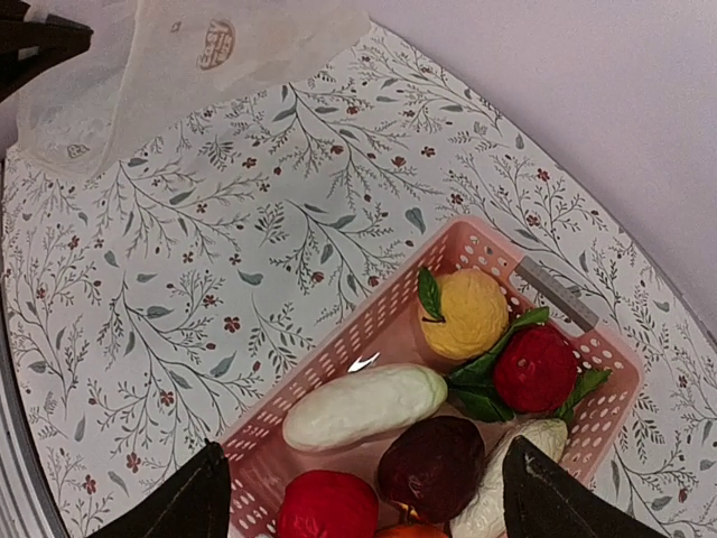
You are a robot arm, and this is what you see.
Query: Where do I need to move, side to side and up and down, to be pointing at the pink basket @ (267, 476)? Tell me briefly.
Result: Just 8cm left and 19cm down.
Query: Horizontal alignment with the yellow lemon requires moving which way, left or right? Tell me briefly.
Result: Right, no doubt.
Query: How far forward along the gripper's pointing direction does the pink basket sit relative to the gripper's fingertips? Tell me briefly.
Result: About 12cm along the axis.
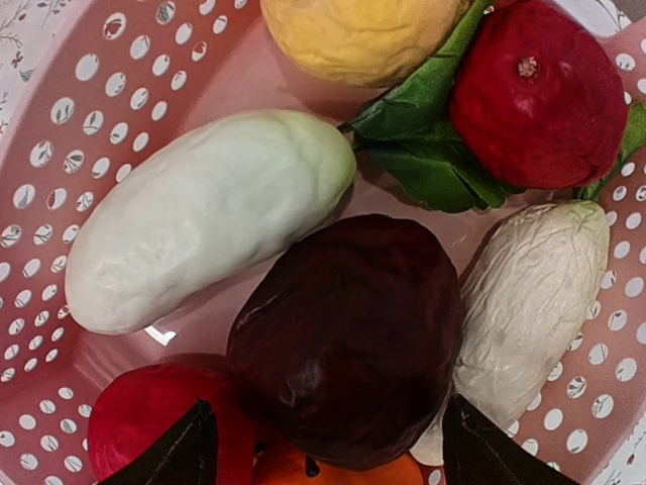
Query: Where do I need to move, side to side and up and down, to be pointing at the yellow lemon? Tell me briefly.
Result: Just 1cm right and 10cm up.
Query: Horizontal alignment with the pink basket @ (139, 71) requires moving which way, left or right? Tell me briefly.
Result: Left, no doubt.
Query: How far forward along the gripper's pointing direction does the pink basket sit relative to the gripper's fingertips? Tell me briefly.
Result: About 5cm along the axis.
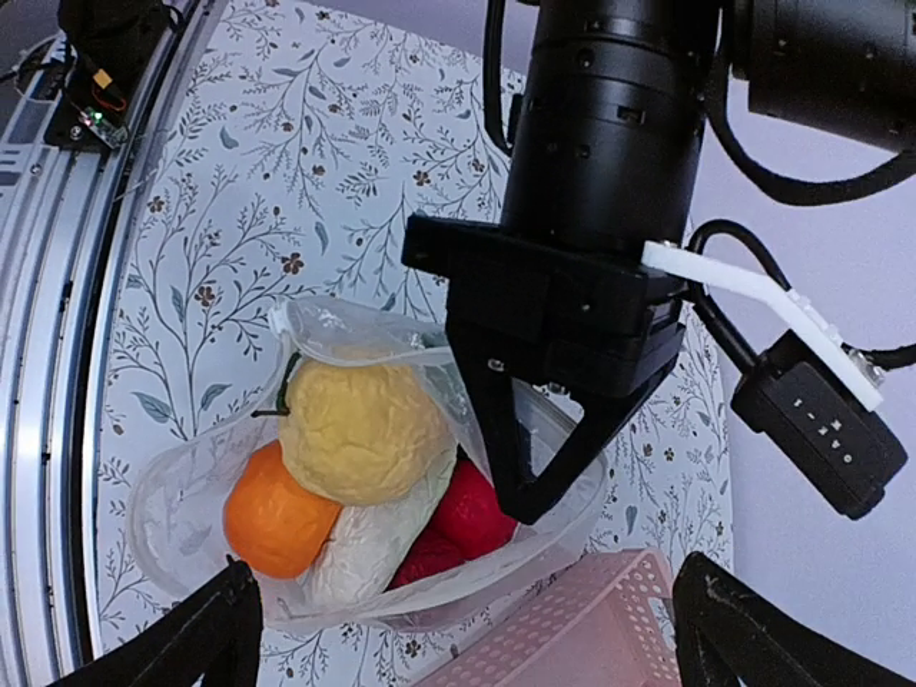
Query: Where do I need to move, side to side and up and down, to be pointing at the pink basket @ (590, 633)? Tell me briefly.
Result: Just 13cm right and 35cm down.
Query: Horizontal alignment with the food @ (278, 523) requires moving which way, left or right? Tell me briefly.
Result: Left, no doubt.
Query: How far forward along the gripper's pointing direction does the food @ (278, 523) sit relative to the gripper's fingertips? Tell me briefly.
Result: About 9cm along the axis.
